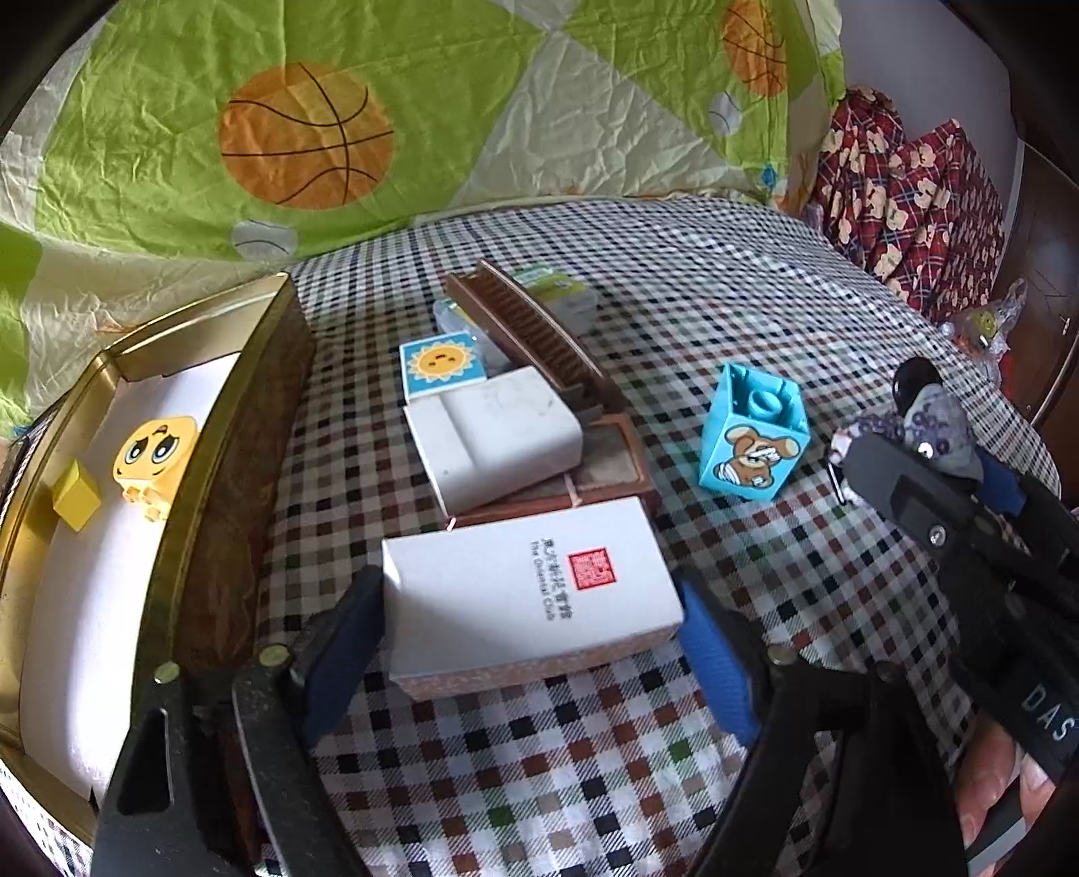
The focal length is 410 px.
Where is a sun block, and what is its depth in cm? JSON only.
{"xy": [442, 365], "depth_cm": 15.5}
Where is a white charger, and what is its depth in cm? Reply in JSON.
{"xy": [500, 439], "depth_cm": 11.8}
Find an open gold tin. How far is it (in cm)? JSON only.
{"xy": [223, 432], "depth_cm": 11.9}
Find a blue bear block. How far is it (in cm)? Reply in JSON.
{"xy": [756, 446], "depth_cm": 12.4}
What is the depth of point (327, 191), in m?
0.279
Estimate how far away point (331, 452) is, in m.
0.168
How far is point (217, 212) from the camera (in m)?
0.239
